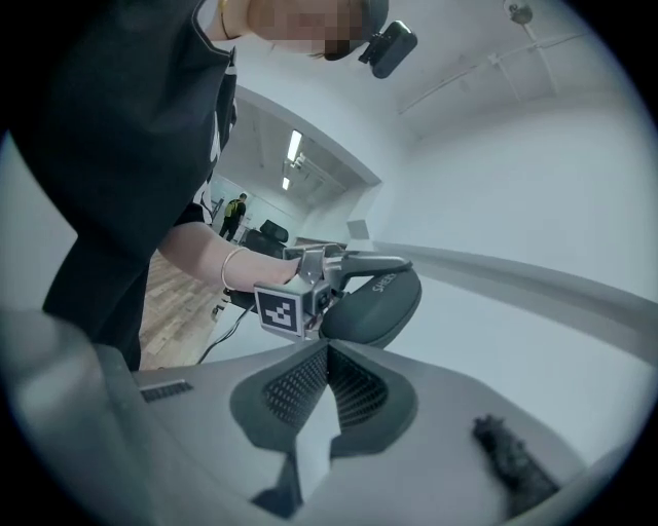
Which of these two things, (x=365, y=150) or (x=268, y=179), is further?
(x=268, y=179)

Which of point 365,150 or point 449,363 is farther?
point 365,150

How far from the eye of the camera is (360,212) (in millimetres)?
1632

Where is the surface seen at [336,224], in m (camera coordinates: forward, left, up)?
(2.948, -0.119, 0.740)

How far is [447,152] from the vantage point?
3.574 feet

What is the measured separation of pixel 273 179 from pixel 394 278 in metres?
7.060

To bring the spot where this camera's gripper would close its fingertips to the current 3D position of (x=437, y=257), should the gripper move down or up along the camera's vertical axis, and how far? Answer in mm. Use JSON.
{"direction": "up", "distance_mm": 89}

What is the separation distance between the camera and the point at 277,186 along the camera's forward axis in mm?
5711

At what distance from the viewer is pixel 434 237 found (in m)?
0.921

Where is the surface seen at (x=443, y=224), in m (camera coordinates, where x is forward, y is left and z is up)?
(0.893, -0.765, 0.258)

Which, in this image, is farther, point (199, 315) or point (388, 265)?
point (199, 315)

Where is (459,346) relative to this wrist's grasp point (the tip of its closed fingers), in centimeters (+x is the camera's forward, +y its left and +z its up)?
(51.6, -69.5, -40.0)

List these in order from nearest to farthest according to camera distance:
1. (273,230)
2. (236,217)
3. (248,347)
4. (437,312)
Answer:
(248,347), (437,312), (273,230), (236,217)

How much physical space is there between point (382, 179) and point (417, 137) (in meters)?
1.027

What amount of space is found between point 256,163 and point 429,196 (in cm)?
688.4

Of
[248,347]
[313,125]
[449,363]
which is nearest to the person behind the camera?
[248,347]

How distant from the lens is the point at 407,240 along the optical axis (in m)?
1.122

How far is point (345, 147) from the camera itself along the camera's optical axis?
138.0 cm

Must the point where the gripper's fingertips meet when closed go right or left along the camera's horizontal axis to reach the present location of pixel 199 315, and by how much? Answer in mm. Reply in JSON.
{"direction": "left", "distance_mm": 1396}

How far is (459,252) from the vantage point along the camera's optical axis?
0.734 meters

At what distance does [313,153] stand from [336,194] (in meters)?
1.301

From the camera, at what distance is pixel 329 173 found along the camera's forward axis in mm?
3720

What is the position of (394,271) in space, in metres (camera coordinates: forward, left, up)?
(0.172, -0.074, -0.011)

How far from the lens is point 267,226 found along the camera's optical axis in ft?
5.464

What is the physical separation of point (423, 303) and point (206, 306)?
7.147 ft

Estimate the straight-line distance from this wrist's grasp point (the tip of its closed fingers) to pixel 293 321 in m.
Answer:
0.045

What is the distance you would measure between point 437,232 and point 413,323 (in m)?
0.634
